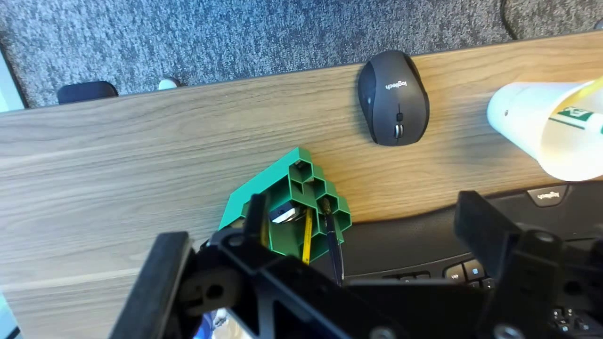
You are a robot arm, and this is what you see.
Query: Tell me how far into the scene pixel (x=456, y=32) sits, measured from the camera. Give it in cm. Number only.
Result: 104.8
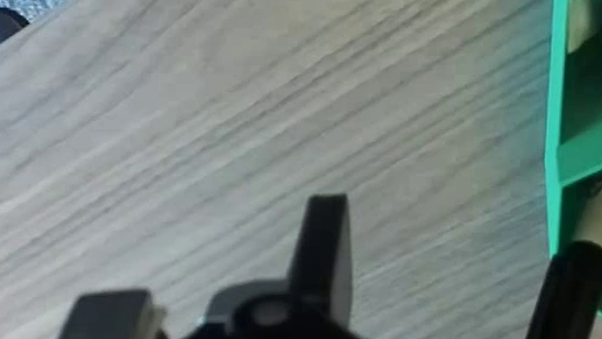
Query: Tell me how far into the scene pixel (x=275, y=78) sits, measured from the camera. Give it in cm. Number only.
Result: 31.8
